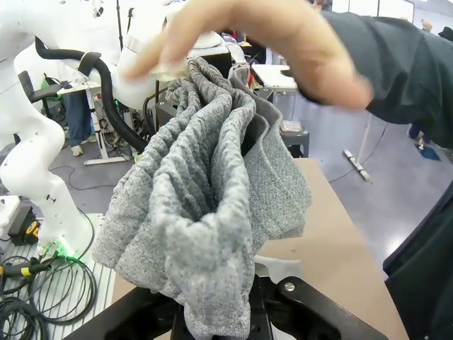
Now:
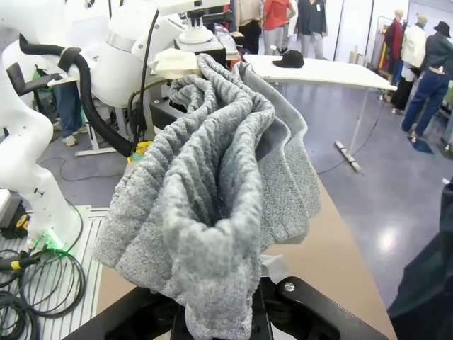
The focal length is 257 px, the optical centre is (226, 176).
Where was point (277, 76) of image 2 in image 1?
[285, 85]
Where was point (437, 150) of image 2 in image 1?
[444, 157]
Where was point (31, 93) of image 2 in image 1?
[40, 101]
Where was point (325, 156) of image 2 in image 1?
[334, 165]
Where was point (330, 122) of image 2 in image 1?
[338, 131]
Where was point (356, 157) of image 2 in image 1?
[364, 165]
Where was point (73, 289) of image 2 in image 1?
[85, 296]
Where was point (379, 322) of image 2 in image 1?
[393, 326]
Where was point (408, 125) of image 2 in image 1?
[415, 133]
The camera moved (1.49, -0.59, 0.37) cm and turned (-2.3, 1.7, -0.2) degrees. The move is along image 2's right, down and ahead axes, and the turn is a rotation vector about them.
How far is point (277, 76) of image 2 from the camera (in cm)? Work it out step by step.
Match in image 1: (285, 85)
Lens distortion: too large to triangulate
Depth by eye ≈ 153.9 cm
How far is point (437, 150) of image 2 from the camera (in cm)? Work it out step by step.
Match in image 1: (444, 157)
Lens distortion: too large to triangulate
Depth by eye ≈ 245.0 cm
